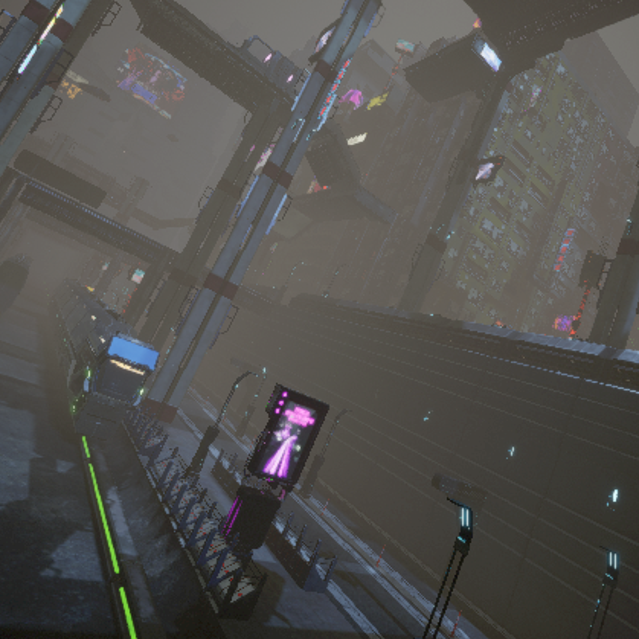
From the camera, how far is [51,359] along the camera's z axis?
45.2 metres

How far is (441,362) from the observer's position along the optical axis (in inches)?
1240

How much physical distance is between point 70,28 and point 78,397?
20.7 meters

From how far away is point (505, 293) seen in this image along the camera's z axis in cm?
6782

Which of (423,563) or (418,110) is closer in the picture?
(423,563)

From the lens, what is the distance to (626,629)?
18185 millimetres

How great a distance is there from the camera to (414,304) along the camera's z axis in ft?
141

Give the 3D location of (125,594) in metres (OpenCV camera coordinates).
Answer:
(-5.22, 7.50, 14.69)

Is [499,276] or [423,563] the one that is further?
[499,276]

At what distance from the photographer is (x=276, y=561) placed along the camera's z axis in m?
19.4

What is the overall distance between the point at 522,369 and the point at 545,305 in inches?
1880

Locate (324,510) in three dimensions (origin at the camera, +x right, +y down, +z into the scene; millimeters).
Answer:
(408, 10457, 27935)

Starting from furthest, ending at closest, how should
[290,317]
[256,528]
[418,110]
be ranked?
1. [418,110]
2. [290,317]
3. [256,528]

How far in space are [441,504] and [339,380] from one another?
14941mm

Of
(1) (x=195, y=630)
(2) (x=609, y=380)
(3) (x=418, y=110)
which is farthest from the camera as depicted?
(3) (x=418, y=110)

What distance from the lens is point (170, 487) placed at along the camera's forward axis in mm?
20601

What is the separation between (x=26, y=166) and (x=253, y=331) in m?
27.3

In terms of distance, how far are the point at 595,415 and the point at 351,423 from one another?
1817cm

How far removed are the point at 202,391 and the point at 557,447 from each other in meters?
40.9

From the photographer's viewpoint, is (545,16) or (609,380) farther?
(545,16)

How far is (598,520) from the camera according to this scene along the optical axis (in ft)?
67.9

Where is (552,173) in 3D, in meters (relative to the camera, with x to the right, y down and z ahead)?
(34.02, -21.34, 66.44)

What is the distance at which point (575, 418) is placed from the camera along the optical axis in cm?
2274
